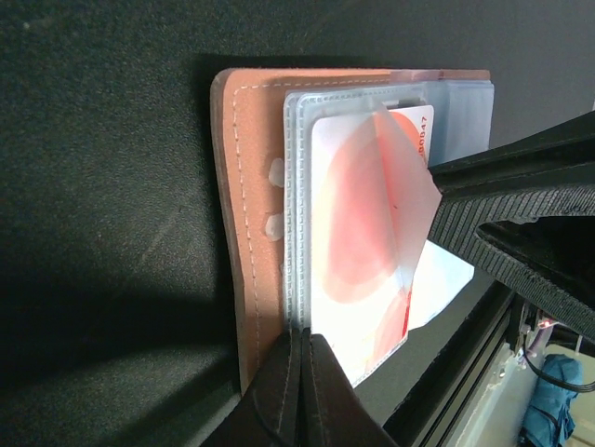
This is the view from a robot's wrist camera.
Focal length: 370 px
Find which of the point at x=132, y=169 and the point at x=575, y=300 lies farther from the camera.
The point at x=575, y=300
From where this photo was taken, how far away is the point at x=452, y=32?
Roughly 14.1 centimeters
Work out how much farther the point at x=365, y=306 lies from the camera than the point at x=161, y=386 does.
Roughly 3.6 centimeters
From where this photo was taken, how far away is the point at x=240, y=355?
Roughly 8.8 centimeters
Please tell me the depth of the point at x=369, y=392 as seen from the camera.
Roughly 15.1 centimeters
